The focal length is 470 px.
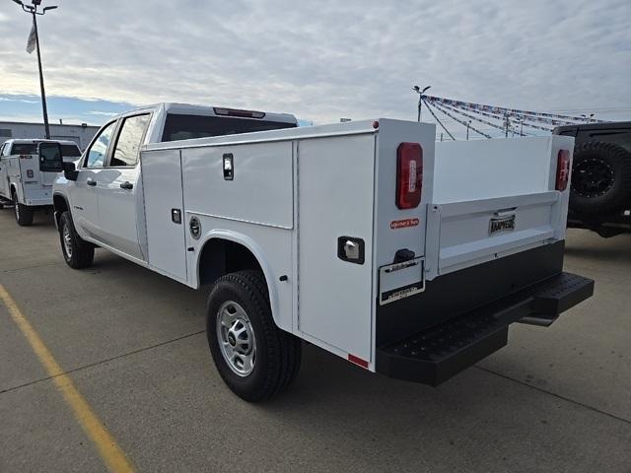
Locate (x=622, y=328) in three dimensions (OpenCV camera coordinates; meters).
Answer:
(2.90, 0.87, 4.41)

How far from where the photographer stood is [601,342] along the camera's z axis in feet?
13.4

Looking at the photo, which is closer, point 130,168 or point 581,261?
point 130,168

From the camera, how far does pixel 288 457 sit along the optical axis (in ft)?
8.46

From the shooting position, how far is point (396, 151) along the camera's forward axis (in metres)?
2.12

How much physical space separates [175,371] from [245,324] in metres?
0.91

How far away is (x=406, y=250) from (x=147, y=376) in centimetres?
233

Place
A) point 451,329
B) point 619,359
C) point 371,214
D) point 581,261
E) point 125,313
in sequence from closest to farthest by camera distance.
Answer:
point 371,214 → point 451,329 → point 619,359 → point 125,313 → point 581,261

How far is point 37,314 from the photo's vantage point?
487cm

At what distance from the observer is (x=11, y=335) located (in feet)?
14.2

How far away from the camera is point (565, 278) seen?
3.42 m

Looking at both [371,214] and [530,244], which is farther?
[530,244]

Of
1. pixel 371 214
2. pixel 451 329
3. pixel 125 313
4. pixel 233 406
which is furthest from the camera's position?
pixel 125 313

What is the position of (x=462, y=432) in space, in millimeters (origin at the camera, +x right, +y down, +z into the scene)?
(888, 1180, 2811)

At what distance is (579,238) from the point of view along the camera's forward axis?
29.5 ft

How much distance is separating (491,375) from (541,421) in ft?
1.98

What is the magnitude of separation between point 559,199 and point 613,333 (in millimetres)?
1795

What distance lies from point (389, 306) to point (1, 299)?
515cm

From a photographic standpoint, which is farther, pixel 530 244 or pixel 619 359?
pixel 619 359

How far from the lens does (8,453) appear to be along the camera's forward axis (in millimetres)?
2625

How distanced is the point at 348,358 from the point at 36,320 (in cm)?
379

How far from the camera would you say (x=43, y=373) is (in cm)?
355

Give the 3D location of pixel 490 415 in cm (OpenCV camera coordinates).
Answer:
(112, 115, 299)
